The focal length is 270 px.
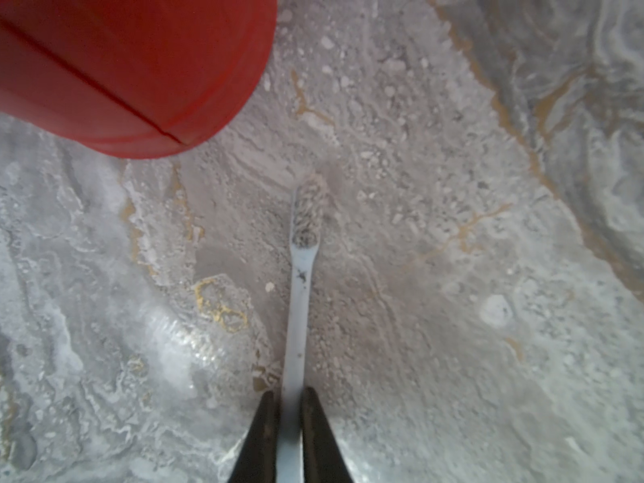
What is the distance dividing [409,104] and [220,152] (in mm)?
63

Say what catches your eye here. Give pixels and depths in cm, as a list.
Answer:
- pale blue toothbrush [297,300]: 9.0 cm

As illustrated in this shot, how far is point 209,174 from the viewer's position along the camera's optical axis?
8.7 centimetres

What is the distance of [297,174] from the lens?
0.089 metres

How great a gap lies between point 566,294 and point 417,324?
0.161 ft

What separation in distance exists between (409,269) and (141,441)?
0.368ft

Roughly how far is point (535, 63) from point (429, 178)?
0.045 m

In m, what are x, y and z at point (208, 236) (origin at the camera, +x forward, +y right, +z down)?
(0.088, -0.039, -0.001)

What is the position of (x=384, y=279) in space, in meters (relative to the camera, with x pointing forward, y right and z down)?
(0.094, 0.020, 0.012)

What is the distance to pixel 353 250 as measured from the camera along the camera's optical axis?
9.2 centimetres

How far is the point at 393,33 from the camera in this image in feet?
0.292

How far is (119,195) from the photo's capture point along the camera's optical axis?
0.278ft

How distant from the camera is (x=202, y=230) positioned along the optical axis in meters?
0.088

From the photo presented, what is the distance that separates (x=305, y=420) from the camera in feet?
0.252

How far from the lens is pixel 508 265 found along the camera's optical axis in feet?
0.319
